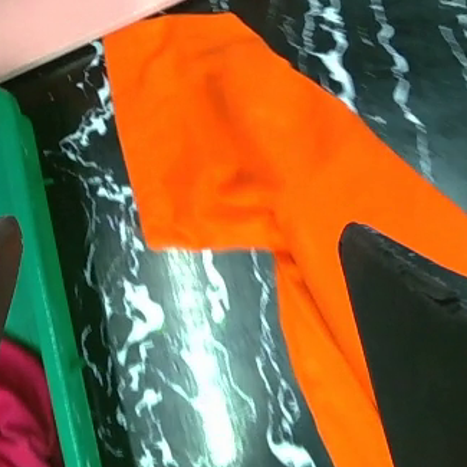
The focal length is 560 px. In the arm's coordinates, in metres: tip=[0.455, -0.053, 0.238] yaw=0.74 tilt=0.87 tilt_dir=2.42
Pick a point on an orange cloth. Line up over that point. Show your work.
Orange cloth: pixel (247, 157)
Where the gripper would land: (227, 197)
Error right in the picture ≈ 0.012 m
Error up in the picture ≈ 0.025 m
Picture right, in the arm's axes = (cos(yaw), sin(yaw)) = (cos(0.74), sin(0.74)) = (0.738, 0.674)
Picture up, in the arm's axes = (-sin(yaw), cos(yaw)) = (-0.674, 0.738)
Move = error right * picture right + error up * picture up = 0.012 * (0.738, 0.674) + 0.025 * (-0.674, 0.738) = (-0.008, 0.027) m
Target = tip + move = (0.455, -0.053) + (-0.008, 0.027) = (0.447, -0.026) m
Distance to move = sqrt((-0.008)^2 + 0.027^2) = 0.028 m
Lined up before the move (within 0.02 m)? 0.028 >= 0.02, so no
